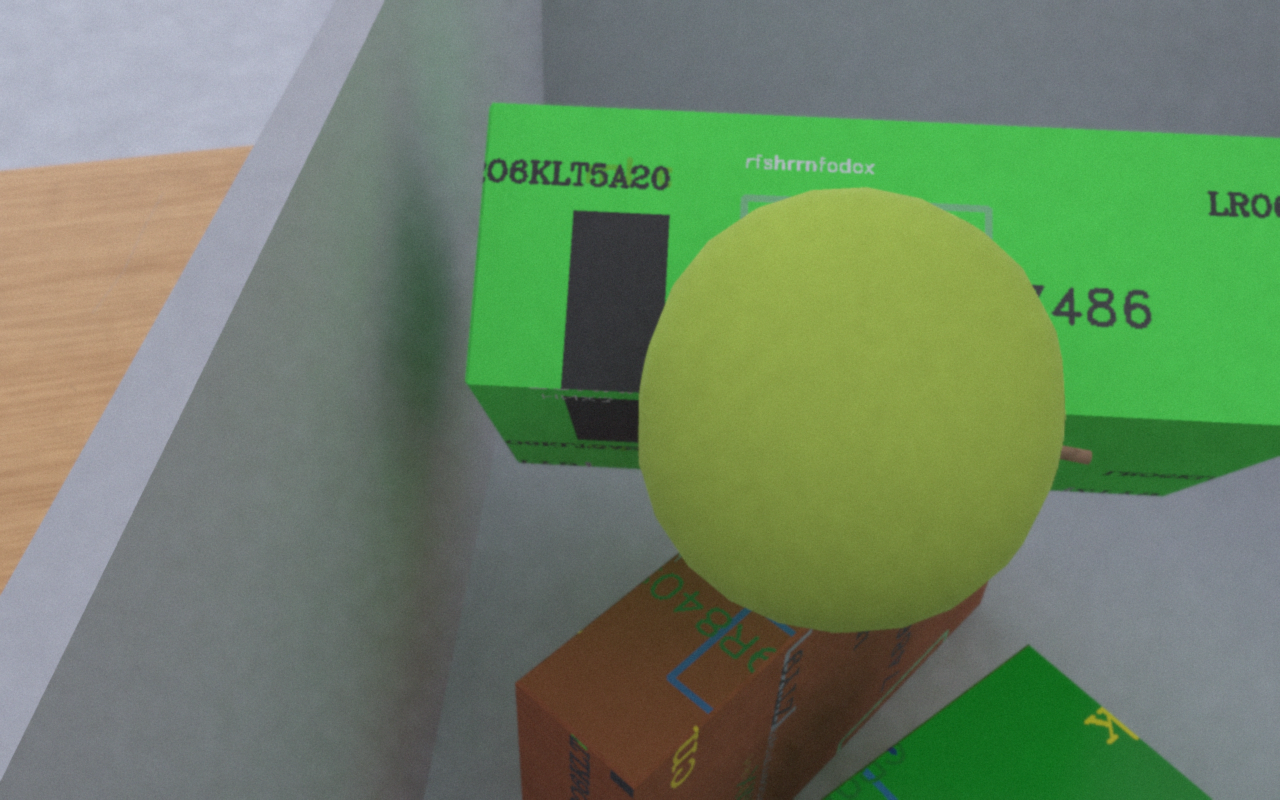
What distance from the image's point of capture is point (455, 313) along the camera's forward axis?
1.166 feet

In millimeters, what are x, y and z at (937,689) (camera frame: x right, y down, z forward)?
(95, 93, 386)

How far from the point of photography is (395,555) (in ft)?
0.96

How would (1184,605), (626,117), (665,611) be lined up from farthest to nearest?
(1184,605) → (665,611) → (626,117)

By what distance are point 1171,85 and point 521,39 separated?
29.0cm

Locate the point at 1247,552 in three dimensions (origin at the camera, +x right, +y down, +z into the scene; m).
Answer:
(0.219, 0.055, 0.434)

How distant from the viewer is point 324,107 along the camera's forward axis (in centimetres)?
21.5

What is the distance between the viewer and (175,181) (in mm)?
595

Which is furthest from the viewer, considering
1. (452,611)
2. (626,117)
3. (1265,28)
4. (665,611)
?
(1265,28)

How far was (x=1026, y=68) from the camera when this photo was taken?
533mm

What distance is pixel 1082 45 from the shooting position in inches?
20.67

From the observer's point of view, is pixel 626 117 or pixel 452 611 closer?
pixel 626 117

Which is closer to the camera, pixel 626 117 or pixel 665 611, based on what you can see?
pixel 626 117

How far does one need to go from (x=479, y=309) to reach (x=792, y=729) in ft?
0.47

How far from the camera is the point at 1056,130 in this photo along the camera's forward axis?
261 mm

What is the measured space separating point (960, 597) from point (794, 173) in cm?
10.6

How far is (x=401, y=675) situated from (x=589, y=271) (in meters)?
0.12

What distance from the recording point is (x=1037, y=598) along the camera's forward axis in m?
0.41

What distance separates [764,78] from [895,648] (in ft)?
0.95

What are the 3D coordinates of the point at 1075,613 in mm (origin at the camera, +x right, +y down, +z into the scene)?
(149, 73, 411)

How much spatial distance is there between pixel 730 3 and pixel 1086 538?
0.876ft

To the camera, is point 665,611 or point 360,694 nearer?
point 360,694

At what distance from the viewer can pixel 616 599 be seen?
408mm
